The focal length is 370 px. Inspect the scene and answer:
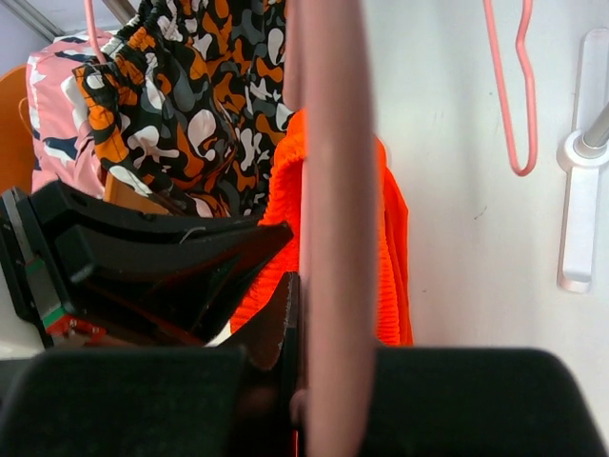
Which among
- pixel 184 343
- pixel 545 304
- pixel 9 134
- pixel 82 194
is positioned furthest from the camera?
pixel 9 134

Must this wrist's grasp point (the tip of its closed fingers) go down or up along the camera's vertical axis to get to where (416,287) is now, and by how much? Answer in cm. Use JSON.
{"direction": "down", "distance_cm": 5.4}

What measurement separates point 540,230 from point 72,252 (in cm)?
52.4

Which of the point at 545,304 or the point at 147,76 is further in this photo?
the point at 545,304

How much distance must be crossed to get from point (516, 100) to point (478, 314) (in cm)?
31.8

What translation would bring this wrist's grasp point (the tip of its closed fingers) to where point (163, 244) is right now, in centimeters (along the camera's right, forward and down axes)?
(-6.4, 1.8, -1.4)

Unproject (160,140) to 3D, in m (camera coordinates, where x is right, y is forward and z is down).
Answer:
(-0.126, 0.315, -0.078)

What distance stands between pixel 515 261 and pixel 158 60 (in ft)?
1.531

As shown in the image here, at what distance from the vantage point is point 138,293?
14.0 centimetres

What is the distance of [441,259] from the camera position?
50.4cm

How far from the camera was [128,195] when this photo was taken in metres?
0.501

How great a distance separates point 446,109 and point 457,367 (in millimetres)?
601

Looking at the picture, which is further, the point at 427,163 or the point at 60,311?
the point at 427,163

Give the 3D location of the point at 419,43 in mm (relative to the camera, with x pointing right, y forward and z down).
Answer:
(183, 610, -312)

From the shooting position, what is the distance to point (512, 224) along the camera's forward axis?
49.4cm

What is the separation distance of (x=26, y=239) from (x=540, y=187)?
0.557 metres

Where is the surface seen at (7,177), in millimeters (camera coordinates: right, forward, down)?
(-496, 607, -91)

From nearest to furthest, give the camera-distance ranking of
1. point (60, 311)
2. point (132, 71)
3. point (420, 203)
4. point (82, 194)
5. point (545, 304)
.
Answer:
1. point (60, 311)
2. point (82, 194)
3. point (132, 71)
4. point (545, 304)
5. point (420, 203)

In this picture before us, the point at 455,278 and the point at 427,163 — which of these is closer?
the point at 455,278

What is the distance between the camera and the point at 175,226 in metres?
0.177

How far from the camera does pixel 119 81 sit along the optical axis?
0.278 meters

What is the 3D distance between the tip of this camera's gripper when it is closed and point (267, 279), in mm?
72

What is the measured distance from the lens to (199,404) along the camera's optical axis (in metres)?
0.030

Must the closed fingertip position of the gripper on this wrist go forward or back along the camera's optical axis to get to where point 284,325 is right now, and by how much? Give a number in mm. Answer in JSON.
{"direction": "back", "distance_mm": 58}

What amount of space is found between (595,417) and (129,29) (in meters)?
0.609

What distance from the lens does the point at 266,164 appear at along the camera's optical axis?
597 mm

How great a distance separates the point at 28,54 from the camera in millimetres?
857
